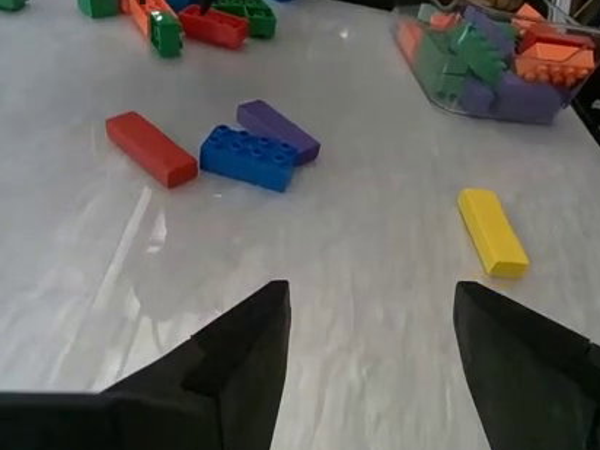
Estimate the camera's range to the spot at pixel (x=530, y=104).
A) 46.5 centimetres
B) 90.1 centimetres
A)
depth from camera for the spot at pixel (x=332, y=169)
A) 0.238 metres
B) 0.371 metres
B)
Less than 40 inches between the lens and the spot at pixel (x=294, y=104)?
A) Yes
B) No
A)
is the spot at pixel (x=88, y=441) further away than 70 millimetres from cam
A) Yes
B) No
B)
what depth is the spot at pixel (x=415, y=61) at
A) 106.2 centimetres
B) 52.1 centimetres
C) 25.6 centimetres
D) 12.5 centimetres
B)
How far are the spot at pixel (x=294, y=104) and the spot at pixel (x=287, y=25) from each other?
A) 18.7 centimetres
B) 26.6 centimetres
A)
